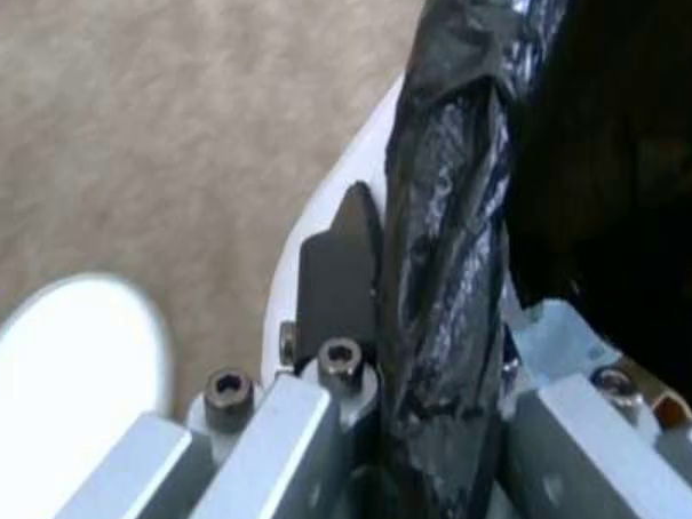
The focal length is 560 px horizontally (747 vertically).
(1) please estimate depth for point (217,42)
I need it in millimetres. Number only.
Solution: 458
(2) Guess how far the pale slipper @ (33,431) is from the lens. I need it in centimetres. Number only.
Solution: 29.9
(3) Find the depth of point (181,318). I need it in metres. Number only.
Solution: 0.390
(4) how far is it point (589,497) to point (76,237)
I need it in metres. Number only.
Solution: 0.360
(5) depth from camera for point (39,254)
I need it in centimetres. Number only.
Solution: 34.9
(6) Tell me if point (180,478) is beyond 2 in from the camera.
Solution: yes
